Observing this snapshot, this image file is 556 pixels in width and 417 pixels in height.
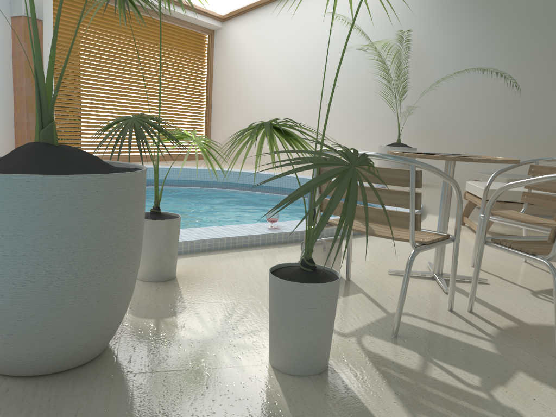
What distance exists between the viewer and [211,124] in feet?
37.8

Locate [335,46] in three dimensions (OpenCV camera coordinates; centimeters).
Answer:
(116, -327, 974)

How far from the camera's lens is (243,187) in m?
8.31

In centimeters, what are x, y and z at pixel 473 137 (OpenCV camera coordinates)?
(349, -127, 860)

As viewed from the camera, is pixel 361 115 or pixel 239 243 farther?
pixel 361 115

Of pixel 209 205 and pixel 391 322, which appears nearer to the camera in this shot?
pixel 391 322

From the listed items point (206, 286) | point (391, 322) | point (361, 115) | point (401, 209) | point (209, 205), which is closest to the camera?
point (391, 322)

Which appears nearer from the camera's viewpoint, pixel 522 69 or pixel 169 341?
pixel 169 341

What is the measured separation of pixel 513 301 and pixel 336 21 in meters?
7.73

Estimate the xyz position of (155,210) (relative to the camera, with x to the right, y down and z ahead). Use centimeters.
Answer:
(-63, 1, 248)

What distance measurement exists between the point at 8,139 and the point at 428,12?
7386 millimetres

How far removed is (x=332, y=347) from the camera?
6.00 feet

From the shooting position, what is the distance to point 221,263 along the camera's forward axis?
287cm

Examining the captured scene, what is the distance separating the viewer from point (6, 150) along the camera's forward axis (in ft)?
23.5

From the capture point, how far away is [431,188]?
796 centimetres

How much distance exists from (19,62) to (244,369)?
701 centimetres

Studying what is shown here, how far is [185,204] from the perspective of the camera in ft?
21.4

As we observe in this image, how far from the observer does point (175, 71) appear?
34.8 feet

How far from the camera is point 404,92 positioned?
8.38 m

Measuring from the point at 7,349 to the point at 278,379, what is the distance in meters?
0.82

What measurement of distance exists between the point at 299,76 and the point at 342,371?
9.20m

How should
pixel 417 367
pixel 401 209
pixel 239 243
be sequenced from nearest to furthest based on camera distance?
1. pixel 417 367
2. pixel 239 243
3. pixel 401 209

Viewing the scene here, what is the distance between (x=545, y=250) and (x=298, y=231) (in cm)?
179
